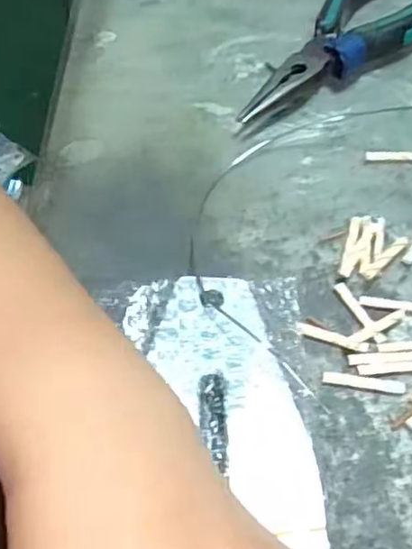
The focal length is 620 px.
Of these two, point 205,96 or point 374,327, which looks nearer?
point 374,327

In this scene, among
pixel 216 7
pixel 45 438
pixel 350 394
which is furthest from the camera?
pixel 216 7

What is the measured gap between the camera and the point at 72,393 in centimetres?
15.6

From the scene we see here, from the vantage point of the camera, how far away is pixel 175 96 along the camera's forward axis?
1.065 ft

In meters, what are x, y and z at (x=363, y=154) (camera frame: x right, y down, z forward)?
(0.076, -0.057, 0.300)

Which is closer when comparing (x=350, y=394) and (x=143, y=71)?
(x=350, y=394)

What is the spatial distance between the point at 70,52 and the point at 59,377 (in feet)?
0.761

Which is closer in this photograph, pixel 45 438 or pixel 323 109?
pixel 45 438

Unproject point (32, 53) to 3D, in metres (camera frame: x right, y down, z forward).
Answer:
(-0.413, -0.524, 1.529)

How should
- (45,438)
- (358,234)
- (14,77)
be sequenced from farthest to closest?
(14,77) > (358,234) > (45,438)

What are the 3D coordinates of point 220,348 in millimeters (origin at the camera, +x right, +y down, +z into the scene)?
(5, 27, 219)

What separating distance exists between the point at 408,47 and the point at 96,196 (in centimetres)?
18.8

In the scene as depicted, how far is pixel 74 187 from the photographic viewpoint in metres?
0.286

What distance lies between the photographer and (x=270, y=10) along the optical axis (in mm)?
364

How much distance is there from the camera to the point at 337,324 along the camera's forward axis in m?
0.246

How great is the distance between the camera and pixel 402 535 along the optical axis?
19.9 cm

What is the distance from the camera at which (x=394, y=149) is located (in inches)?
11.91

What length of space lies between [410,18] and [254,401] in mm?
236

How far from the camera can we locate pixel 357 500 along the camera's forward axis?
206mm

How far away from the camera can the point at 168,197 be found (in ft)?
0.928

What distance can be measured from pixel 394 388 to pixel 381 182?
0.107 metres

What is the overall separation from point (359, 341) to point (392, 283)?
0.115 ft

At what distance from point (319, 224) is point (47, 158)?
0.131 metres
